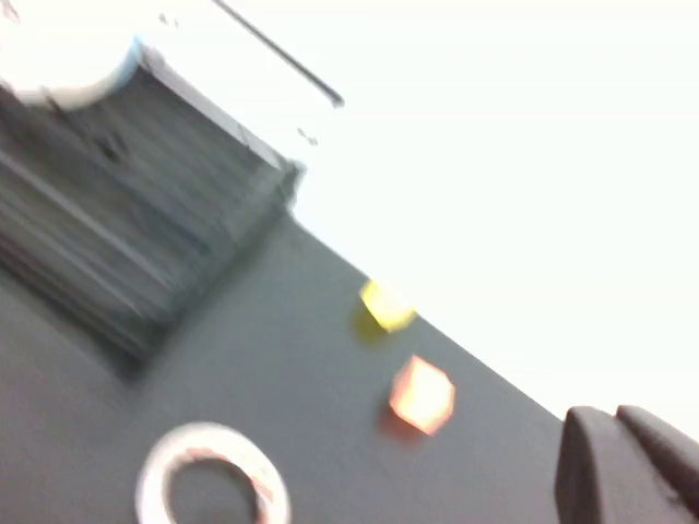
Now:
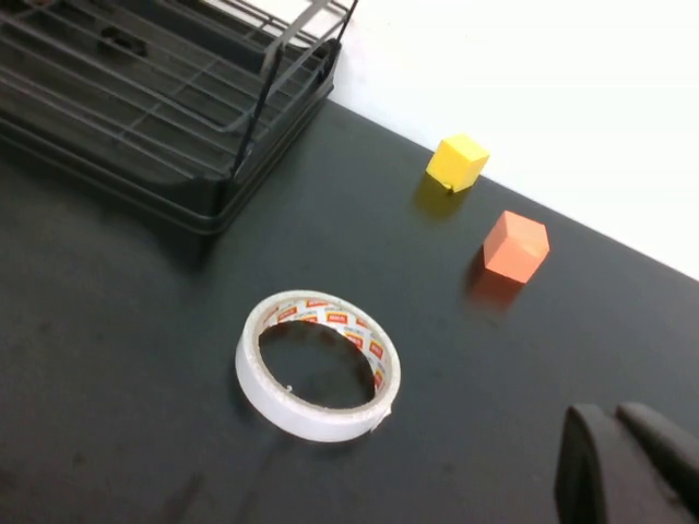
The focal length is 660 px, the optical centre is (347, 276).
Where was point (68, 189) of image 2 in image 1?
[29, 303]
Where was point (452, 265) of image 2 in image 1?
[360, 405]
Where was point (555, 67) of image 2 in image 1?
[488, 237]
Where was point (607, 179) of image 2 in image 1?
[521, 337]
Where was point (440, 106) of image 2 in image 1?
[388, 245]
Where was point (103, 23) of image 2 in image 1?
[98, 135]
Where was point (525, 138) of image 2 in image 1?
[456, 287]
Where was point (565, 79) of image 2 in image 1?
[495, 248]
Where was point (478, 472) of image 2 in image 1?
out of view
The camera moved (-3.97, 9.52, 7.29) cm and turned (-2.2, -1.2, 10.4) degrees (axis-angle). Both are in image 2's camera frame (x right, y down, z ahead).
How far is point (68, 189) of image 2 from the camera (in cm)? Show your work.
In image 1: (29, 303)
Lens distortion: small
Corrected for the turn = (29, 303) rotated by (2.2, 1.2, -10.4) degrees = (54, 333)
Shift in y = 333 - 189 = 144 px
Pixels from centre = 333 - 276 = 57 px
Depth = (focal length * move down - pixels from centre * move ahead) / shift = (660 * 9.52 - 57 * 7.29) / 144 = (6283.2 - 415.53) / 144 = 5867.67 / 144 = 40.7 cm
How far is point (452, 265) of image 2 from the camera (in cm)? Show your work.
In image 1: (360, 405)
Lens distortion: small
Corrected for the turn = (360, 405) rotated by (2.2, 1.2, -10.4) degrees = (394, 373)
Shift in y = 373 - 265 = 108 px
Pixels from centre = 373 - 276 = 97 px
Depth = (focal length * move down - pixels from centre * move ahead) / shift = (660 * 9.52 - 97 * 7.29) / 108 = (6283.2 - 707.13) / 108 = 5576.07 / 108 = 51.6 cm
